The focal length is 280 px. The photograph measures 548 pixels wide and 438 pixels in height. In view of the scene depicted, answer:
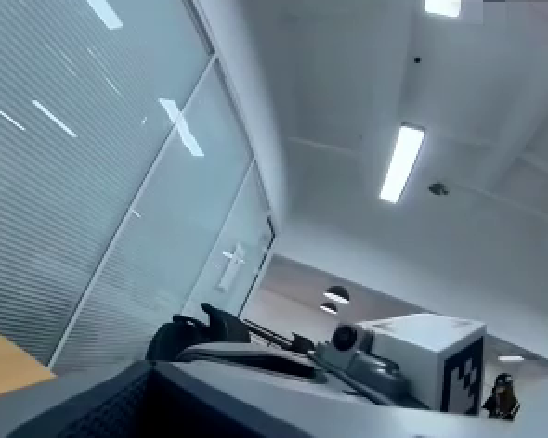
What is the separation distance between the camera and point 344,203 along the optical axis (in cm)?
417.5

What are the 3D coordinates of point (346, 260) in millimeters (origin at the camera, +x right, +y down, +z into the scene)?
(976, 544, 3975)

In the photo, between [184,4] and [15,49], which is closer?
[15,49]

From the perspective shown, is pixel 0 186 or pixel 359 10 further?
pixel 359 10

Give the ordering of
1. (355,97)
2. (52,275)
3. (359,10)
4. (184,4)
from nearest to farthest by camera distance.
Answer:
(52,275) → (184,4) → (359,10) → (355,97)

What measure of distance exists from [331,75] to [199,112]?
1824 mm

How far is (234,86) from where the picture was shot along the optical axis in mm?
1765

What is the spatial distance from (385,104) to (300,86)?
0.887 m

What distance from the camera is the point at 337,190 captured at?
4.208m

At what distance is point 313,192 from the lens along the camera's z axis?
4204mm

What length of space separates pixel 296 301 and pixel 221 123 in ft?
14.333

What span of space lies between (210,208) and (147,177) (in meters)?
0.752

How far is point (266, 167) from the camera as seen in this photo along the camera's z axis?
274.9 cm

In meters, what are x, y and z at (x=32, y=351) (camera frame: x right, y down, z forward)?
(-0.954, 0.584, 0.800)

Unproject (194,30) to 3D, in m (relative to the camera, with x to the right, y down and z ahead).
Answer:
(-0.335, -0.987, 1.284)

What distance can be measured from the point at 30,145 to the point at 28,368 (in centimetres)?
68.7

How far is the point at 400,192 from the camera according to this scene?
9.792 feet

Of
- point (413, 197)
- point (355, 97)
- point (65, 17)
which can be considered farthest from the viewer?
point (413, 197)

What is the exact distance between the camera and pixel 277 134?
2.800 metres

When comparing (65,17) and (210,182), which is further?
(210,182)

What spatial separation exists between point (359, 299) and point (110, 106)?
193.02 inches

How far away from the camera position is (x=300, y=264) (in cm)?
402.3

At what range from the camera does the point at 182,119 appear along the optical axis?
138.2 centimetres
